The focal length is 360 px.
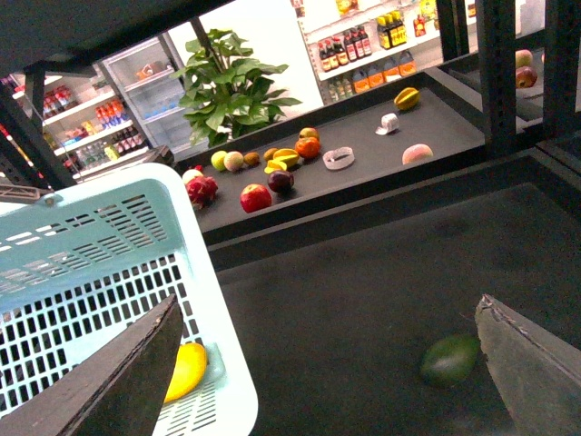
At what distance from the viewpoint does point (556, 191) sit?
0.68 metres

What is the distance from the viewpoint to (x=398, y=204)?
0.81m

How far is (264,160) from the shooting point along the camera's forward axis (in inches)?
53.80

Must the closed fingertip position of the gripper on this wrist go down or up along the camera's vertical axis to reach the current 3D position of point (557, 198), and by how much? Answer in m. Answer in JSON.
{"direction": "up", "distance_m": 0.068}

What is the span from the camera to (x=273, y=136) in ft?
5.06

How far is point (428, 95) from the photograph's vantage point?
132.6 centimetres

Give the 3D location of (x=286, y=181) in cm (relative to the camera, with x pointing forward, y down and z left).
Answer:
(110.8, -12.6, 1.3)

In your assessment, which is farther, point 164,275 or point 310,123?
point 310,123

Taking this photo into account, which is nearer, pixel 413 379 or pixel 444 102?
pixel 413 379

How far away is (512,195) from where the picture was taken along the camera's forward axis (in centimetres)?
74.0

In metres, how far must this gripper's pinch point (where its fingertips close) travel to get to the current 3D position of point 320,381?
0.53

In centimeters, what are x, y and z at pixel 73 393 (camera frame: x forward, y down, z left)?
(6.4, 3.0, 3.8)

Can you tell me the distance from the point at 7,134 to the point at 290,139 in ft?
3.10

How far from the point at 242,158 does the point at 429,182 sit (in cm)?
83.4

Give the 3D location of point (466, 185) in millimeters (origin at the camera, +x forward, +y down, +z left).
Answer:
(779, -80, -380)

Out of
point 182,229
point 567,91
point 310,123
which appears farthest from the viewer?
point 310,123

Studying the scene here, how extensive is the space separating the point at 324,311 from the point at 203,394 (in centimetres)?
29.8

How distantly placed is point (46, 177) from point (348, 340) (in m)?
0.82

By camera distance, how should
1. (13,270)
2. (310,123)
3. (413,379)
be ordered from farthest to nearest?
(310,123) → (413,379) → (13,270)

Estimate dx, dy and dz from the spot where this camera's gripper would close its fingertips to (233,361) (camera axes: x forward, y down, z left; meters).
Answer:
(0.243, 0.109, 0.062)

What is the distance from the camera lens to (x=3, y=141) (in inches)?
32.46

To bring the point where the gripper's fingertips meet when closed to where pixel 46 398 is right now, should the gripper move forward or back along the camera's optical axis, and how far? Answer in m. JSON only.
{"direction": "back", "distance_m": 0.037}

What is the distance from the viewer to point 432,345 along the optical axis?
20.16 inches

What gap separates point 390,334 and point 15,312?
1.867 ft

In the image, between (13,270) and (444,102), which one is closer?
(13,270)

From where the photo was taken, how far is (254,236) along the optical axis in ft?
2.86

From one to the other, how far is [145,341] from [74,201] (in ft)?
1.09
